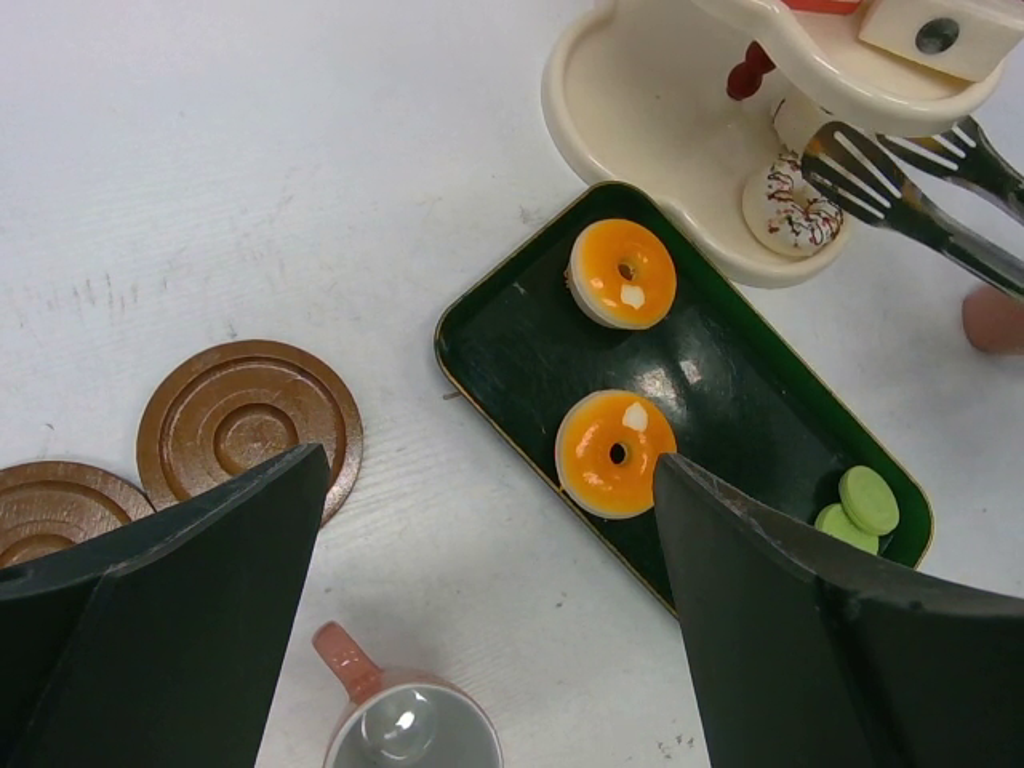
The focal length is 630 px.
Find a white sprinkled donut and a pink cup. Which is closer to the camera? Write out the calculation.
White sprinkled donut: pixel (794, 223), depth ≈ 41.2 cm
Pink cup: pixel (421, 724), depth ≈ 27.7 cm
Comparison: 27.7 < 41.2
Closer: pink cup
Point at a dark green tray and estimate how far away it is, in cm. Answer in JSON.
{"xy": [748, 408], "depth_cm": 40.7}
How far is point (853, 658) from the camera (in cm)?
6.3
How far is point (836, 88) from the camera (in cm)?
29.6
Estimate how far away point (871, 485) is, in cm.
40.2
